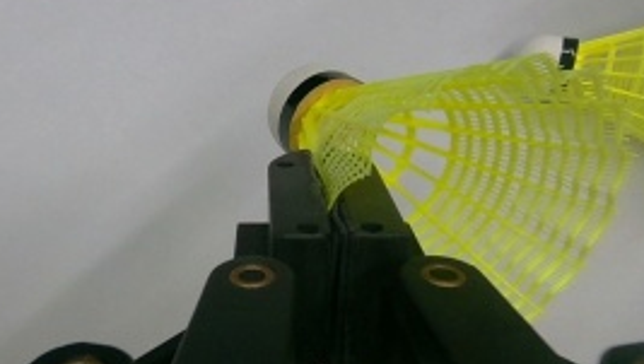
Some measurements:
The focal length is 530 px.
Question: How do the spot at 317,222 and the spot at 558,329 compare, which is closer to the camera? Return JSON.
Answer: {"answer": "spot at 317,222"}

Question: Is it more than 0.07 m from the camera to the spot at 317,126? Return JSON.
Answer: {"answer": true}

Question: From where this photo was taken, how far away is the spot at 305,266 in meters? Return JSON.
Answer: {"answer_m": 0.086}

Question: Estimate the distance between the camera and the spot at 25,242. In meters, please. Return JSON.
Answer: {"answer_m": 0.198}

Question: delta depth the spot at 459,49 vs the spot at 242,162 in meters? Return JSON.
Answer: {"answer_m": 0.036}

